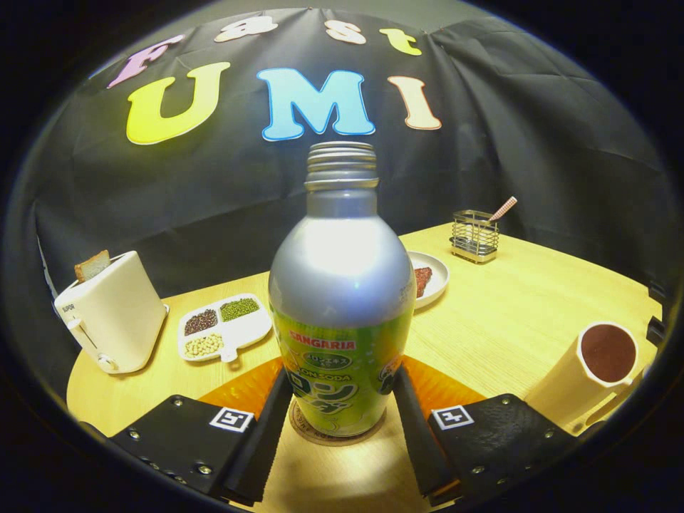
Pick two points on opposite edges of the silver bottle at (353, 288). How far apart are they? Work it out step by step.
True size ≈ 5.5 cm
Edges: (269, 288), (415, 288)
Size in pixels = 415 − 269 = 146 px
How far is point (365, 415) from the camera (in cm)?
11.2
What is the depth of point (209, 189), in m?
0.437
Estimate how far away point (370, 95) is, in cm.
52.2
